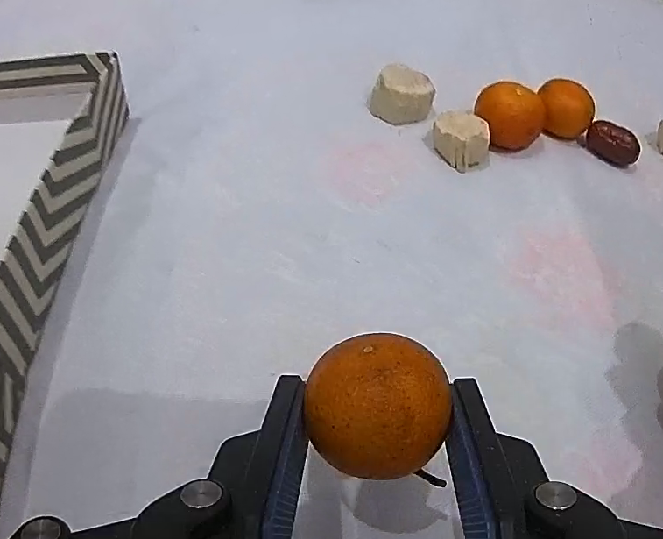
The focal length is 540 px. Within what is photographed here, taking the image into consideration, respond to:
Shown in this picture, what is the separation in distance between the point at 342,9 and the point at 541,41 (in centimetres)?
13.5

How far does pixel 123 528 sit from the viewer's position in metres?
0.077

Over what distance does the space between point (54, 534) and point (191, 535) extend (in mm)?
23

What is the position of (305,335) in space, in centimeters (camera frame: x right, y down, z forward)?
(-0.9, 2.1, 17.6)

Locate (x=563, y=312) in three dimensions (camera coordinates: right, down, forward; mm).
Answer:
(85, 16, 186)

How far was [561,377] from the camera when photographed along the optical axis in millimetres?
170

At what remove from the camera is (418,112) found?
24.6 centimetres

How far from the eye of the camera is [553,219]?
216 millimetres

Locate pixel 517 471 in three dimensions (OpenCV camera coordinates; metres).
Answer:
(0.032, 0.035, 0.085)

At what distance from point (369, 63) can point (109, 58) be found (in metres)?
0.139

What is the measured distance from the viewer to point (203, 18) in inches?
12.23

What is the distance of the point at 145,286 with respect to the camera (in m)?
0.185

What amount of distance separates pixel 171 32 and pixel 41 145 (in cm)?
11.8

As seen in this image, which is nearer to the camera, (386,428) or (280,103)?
(386,428)

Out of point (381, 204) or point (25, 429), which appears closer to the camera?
point (25, 429)

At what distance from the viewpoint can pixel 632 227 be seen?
21.6 cm

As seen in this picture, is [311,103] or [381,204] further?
[311,103]

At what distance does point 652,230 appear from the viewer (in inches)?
8.51

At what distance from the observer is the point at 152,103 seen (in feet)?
0.827

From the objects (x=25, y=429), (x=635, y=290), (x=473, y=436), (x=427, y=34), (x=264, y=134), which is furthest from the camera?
(x=427, y=34)

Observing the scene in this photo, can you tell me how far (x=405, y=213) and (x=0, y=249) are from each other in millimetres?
166

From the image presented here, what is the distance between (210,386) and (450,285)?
0.091 m

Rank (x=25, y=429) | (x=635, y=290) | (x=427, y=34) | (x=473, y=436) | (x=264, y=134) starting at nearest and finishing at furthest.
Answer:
1. (x=473, y=436)
2. (x=25, y=429)
3. (x=635, y=290)
4. (x=264, y=134)
5. (x=427, y=34)
